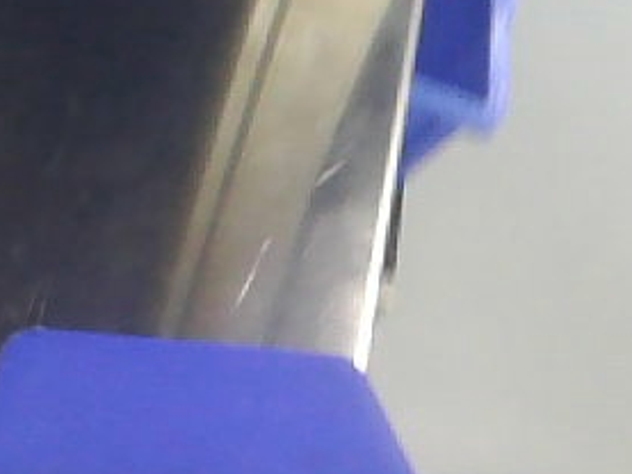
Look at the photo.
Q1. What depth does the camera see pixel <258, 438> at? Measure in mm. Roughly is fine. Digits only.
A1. 100

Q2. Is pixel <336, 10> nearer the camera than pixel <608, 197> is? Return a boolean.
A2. True

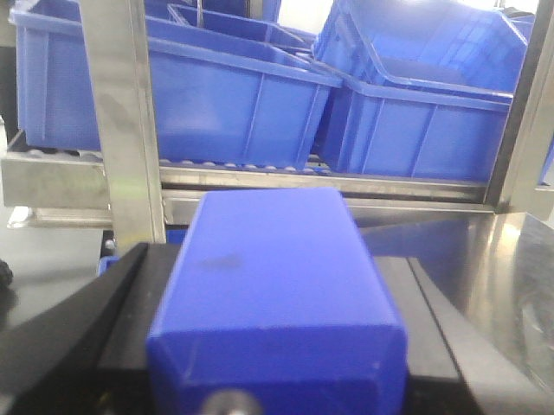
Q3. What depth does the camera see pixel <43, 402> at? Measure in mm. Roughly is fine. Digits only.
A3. 60

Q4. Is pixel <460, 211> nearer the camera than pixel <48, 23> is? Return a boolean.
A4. False

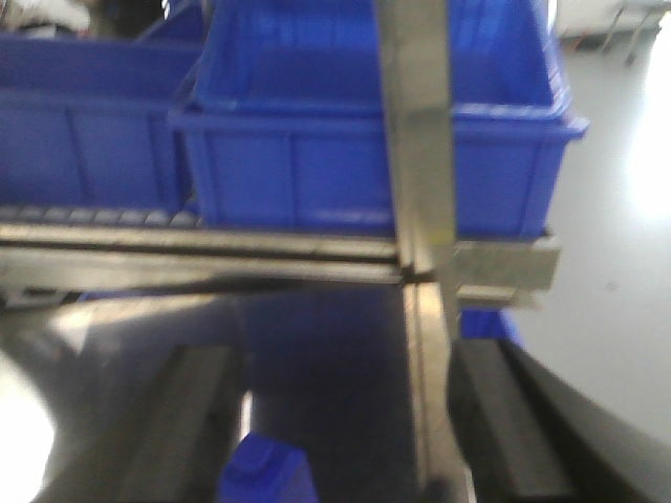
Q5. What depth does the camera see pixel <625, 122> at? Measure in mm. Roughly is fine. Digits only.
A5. 2663

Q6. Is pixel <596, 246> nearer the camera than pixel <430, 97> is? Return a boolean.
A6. False

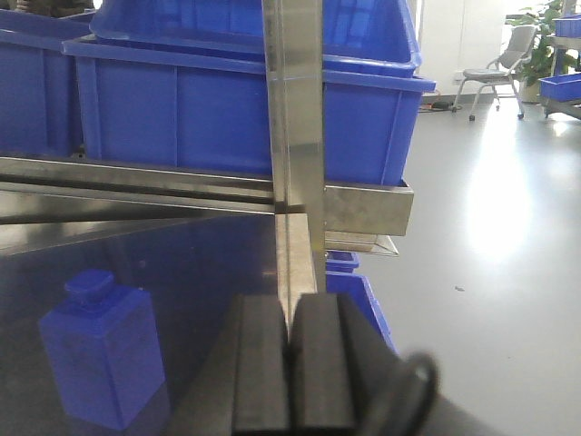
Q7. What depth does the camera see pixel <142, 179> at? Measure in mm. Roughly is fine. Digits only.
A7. 589

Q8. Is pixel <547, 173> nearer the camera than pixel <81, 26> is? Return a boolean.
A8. False

